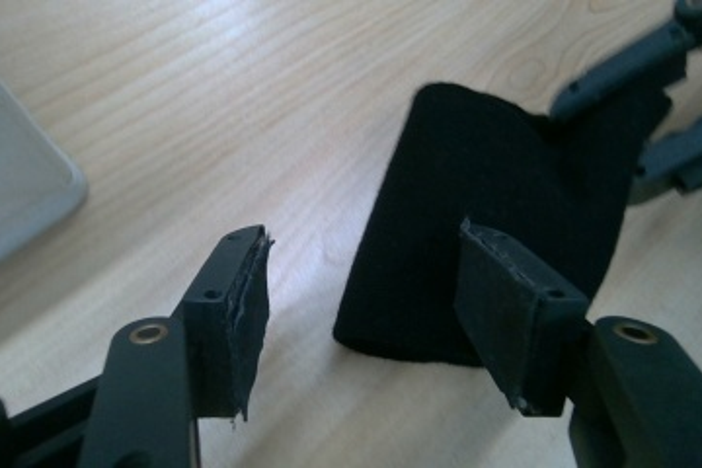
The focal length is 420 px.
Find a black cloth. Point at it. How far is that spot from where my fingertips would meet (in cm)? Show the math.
Where the fingertips would meet: pixel (354, 262), depth ≈ 11.4 cm
Black cloth: pixel (492, 166), depth ≈ 11.2 cm
Ahead = object depth − fingertip depth = 11.2 − 11.4 = -0.2 cm
Right of the fingertips ≈ 3.7 cm
Down from the fingertips ≈ -2.5 cm
Straight-line distance = √(ahead² + right² + down²) = √((-0.2)² + 3.7² + (-2.5)²) = 4.5 cm
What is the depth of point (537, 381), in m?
0.066
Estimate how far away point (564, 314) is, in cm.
6.3
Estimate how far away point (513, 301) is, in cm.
7.2
